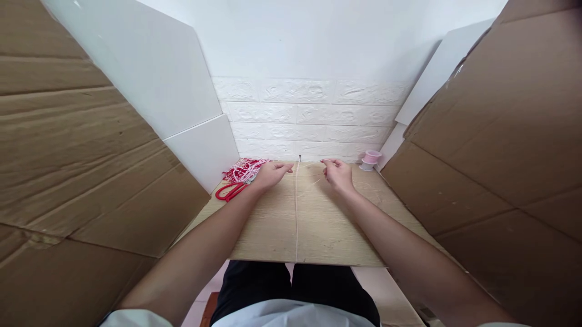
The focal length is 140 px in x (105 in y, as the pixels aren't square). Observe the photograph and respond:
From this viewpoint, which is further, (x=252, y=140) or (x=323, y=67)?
(x=252, y=140)

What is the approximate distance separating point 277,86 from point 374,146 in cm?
40.1

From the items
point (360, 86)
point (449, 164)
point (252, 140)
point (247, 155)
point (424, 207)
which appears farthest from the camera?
point (247, 155)

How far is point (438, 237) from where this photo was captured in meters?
0.30

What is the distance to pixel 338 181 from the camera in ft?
1.06

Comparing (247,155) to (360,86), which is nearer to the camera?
(360,86)

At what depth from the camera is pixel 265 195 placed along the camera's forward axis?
1.324 feet

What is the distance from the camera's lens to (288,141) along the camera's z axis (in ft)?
1.64

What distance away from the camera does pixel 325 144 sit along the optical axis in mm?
507

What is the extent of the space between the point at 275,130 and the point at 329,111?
7.29 inches

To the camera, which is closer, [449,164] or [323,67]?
[449,164]

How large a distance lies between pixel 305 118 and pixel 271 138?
0.14 meters

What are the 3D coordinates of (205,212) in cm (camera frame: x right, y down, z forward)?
(-21.4, 15.7, 34.5)

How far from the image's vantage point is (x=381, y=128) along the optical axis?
452mm

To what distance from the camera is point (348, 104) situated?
1.315 ft

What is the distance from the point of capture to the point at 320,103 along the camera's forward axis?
1.315ft

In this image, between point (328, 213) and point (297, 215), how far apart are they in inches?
2.99

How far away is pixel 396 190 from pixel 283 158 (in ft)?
1.28

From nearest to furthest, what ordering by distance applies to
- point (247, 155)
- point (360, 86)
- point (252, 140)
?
point (360, 86) < point (252, 140) < point (247, 155)

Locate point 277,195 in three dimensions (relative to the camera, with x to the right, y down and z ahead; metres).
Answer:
(-0.047, 0.119, 0.405)

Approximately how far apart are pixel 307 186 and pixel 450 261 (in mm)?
311

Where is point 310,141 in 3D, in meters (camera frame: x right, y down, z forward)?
(0.058, -0.102, 0.500)

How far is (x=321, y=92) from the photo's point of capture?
0.38 m
